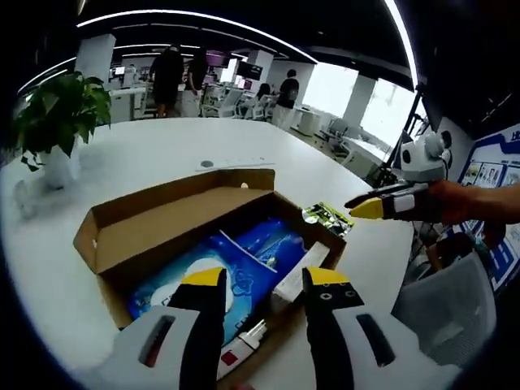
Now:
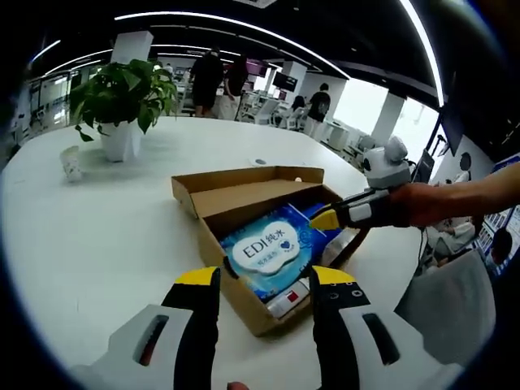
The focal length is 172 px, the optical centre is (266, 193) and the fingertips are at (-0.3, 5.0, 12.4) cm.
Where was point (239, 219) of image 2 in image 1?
[152, 262]
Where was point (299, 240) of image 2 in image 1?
[234, 285]
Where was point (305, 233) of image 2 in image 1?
[243, 274]
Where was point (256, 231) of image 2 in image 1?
[177, 276]
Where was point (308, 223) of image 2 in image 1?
[249, 256]
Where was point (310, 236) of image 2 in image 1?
[251, 278]
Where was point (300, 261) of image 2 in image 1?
[235, 315]
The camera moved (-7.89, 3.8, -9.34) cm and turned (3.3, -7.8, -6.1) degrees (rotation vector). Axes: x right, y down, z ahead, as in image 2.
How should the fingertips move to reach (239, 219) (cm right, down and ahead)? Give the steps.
Match in image 1: (152, 262)
Lens distortion: too large to triangulate
Estimated depth ≈ 25.7 cm
Right of the camera = (x - centre x) * depth / focal length = (239 - 266) * 25.7 / 172 = -4.0 cm
Down from the camera = (y - centre y) * depth / focal length = (219 - 193) * 25.7 / 172 = 3.9 cm
Offset = (right, down, depth) - fingertips = (-4.0, 3.9, 25.7) - (-0.3, 5.0, 12.4) = (-3.7, -1.1, 13.3) cm
Between the fingers? no
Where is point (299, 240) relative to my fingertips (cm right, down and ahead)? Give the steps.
Match in image 1: (234, 285)
Lens distortion: too large to triangulate
Estimated depth ≈ 27.1 cm
Right of the camera ≈ 5.4 cm
Down from the camera ≈ 7.7 cm
Offset = (right, down, depth) - fingertips = (5.4, 7.7, 27.1) - (-0.3, 5.0, 12.4) = (5.7, 2.7, 14.7) cm
Between the fingers? no
